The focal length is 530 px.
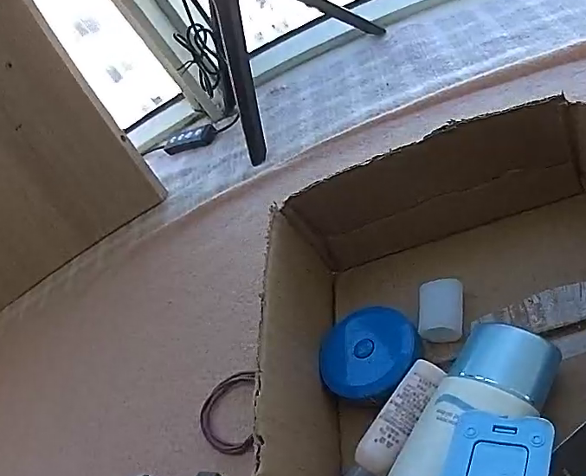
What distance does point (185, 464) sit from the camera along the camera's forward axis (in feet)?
0.944

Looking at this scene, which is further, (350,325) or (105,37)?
(105,37)

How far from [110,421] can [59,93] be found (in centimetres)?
29.3

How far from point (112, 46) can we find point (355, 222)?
1.402ft

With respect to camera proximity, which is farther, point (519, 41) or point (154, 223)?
point (154, 223)

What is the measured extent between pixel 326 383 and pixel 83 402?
0.774 ft

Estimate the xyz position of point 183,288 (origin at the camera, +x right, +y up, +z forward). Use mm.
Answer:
(-82, -36, 395)

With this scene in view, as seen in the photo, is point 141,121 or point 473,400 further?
point 141,121

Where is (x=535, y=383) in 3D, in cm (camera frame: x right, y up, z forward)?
(9.2, -5.5, 18.4)

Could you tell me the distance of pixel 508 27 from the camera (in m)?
0.415

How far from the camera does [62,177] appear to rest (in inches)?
19.65

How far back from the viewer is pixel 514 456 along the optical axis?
0.513ft

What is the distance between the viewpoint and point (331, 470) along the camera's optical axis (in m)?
0.221

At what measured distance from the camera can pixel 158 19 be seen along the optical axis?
494 millimetres

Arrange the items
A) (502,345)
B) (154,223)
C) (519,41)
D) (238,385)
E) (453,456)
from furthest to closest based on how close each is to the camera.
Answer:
(154,223) > (519,41) > (238,385) > (502,345) > (453,456)

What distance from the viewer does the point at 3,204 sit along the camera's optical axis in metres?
0.519

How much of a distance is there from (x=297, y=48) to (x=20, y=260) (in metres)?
0.381

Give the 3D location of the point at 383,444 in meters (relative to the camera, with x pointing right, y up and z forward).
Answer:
(0.036, -0.084, 0.205)

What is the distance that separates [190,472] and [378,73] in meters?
0.357

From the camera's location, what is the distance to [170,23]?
0.507m

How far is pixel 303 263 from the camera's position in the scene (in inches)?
11.02

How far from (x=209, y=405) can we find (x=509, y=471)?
0.194 meters

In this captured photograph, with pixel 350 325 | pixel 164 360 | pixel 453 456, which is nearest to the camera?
pixel 453 456
